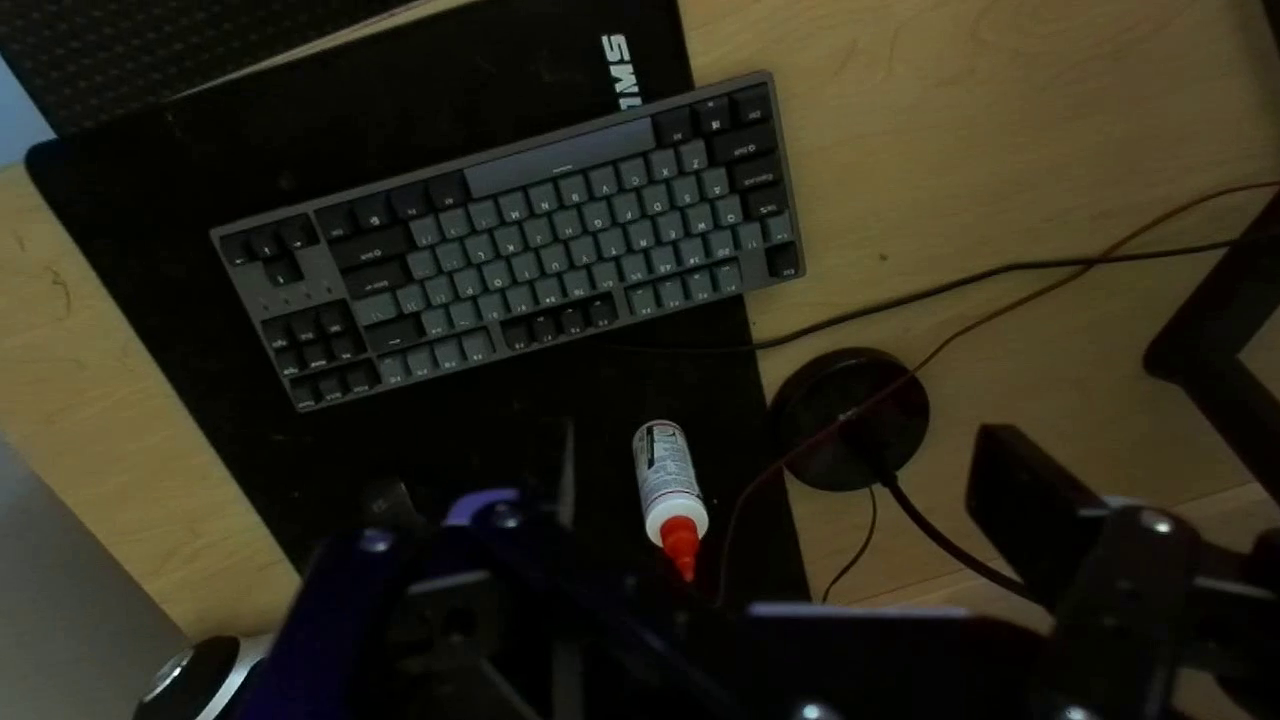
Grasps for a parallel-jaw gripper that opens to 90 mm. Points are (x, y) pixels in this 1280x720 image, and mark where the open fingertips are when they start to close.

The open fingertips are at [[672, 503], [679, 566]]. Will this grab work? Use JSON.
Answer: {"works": true}

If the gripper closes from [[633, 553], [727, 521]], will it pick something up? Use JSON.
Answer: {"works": true}

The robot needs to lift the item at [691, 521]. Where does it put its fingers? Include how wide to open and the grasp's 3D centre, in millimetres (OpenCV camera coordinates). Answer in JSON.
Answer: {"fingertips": [[643, 563], [710, 503]], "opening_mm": 64, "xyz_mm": [24, 111, 477]}

